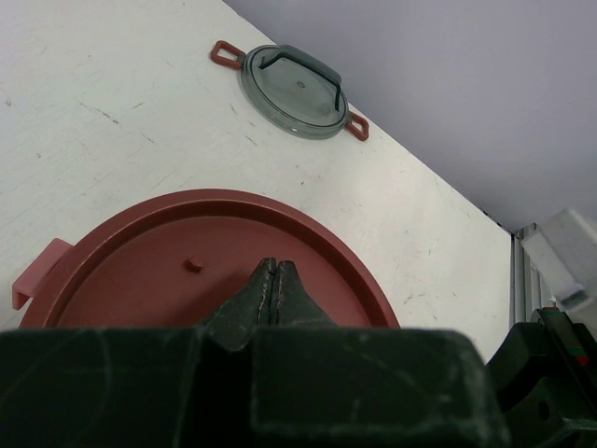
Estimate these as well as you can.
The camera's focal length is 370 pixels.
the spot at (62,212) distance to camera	25.6 centimeters
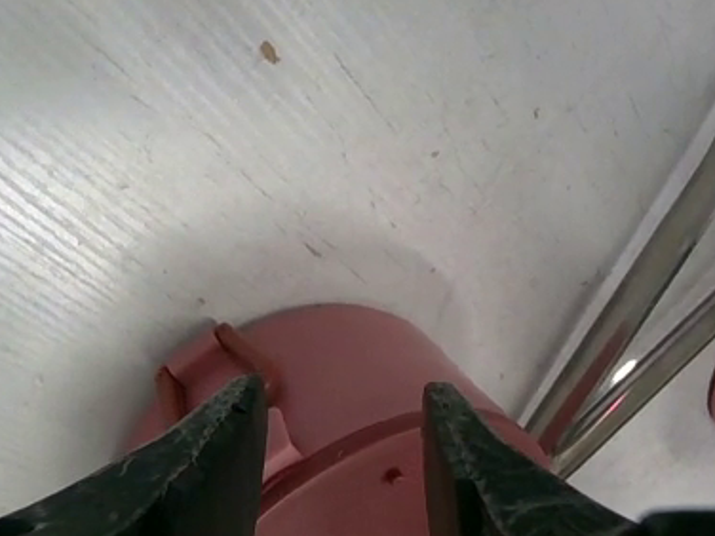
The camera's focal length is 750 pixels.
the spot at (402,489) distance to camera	23.5 centimeters
